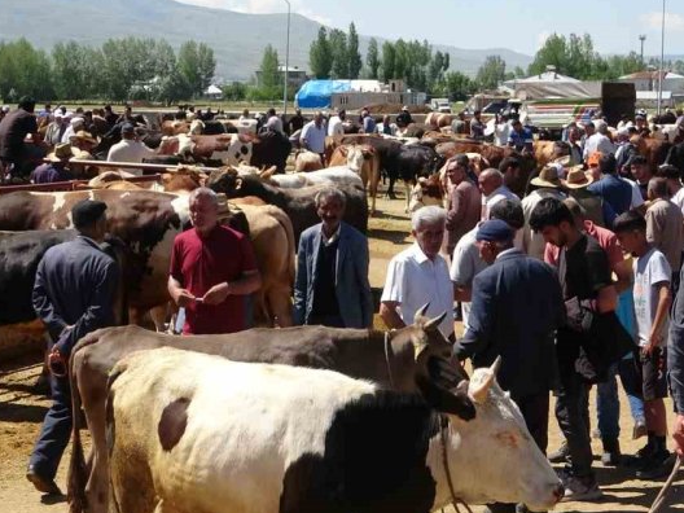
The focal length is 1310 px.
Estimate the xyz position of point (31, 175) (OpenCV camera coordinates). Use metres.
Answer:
(-3.78, -0.98, 15.89)

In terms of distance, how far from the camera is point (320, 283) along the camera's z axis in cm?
863

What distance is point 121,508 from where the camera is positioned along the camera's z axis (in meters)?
5.75

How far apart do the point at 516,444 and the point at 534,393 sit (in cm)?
220

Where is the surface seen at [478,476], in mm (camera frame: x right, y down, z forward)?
(556, 893, 5300)

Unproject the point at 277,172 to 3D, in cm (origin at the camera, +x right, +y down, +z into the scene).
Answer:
(-114, -149, 2332)

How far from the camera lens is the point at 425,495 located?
523 centimetres

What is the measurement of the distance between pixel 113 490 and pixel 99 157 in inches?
660

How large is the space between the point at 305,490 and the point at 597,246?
4.29 meters

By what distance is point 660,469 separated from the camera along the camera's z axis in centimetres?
879

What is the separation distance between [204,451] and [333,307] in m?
3.45

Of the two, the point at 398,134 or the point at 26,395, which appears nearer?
the point at 26,395

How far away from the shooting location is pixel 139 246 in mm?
11985

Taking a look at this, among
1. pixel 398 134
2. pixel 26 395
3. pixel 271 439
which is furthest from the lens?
pixel 398 134

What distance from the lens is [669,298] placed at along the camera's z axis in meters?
9.02

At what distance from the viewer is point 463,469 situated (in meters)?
5.28

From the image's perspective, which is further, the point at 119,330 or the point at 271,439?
the point at 119,330

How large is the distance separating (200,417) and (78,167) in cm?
1244

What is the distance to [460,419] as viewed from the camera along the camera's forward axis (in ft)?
17.3

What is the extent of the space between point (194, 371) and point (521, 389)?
8.28ft

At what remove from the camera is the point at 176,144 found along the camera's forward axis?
81.2 feet

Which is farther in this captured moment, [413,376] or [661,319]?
[661,319]

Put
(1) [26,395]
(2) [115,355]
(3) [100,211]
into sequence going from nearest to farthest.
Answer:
(2) [115,355] < (3) [100,211] < (1) [26,395]
